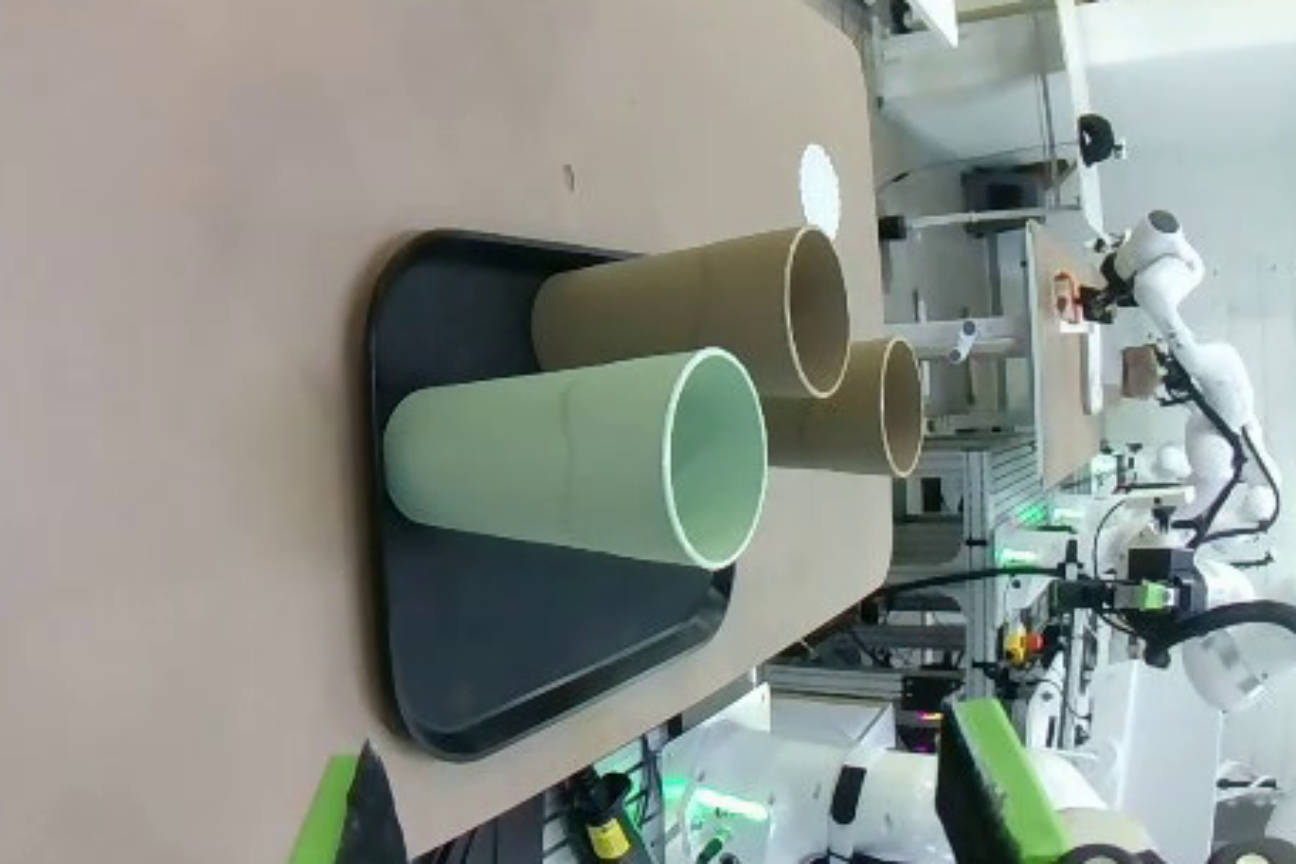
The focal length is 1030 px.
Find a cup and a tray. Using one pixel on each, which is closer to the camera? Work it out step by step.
Cup: at (629, 459), depth ≈ 37.6 cm
Tray: at (510, 632), depth ≈ 53.2 cm
Comparison: 37.6 < 53.2
Closer to the camera: cup
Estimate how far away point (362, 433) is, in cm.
45.5
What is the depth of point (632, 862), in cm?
81.3
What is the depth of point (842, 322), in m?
0.541
